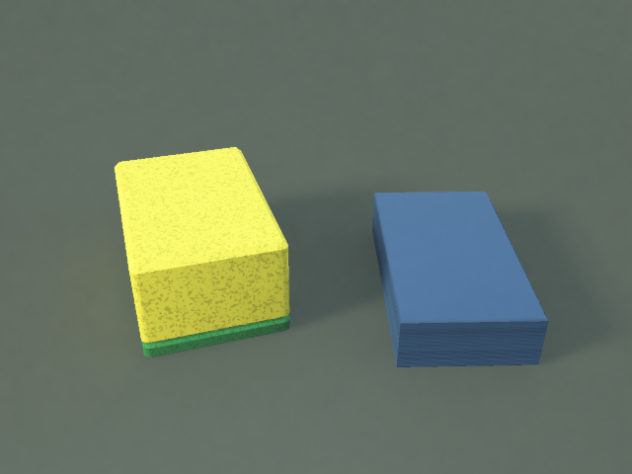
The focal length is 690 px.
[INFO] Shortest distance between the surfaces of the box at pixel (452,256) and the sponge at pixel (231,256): 3.9 centimeters
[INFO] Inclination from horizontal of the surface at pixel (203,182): 0°
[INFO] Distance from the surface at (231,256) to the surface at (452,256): 8.9 centimeters
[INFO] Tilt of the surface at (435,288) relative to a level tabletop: 0°
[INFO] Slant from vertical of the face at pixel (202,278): 0°
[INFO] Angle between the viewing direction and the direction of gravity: 57°
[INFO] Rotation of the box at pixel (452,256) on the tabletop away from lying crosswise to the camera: 88°
